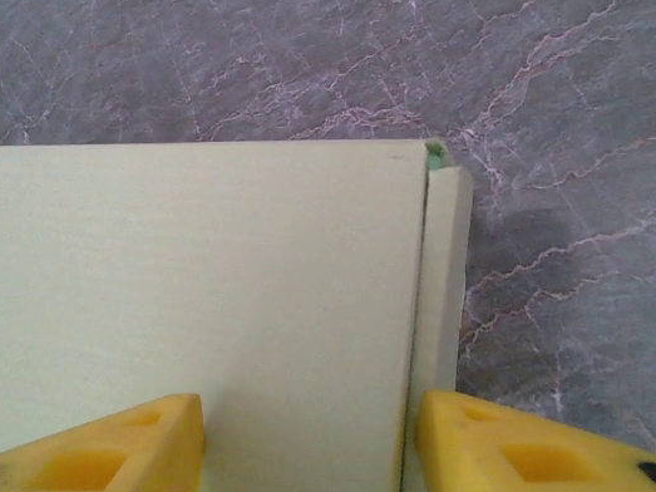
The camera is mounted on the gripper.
depth at pixel 13,318: 5 inches.
est. distance pixel 503,373 to pixel 13,318: 5 inches.
farther from viewpoint pixel 398,344 vs pixel 161,188: Pixel 161,188.
viewer distance to pixel 503,373: 5 inches.
depth of pixel 508,0: 5 inches.
camera range to pixel 179,344: 4 inches.
straight-line distance pixel 161,188 to pixel 508,0: 4 inches.
distance between pixel 398,344 and pixel 179,344: 2 inches.
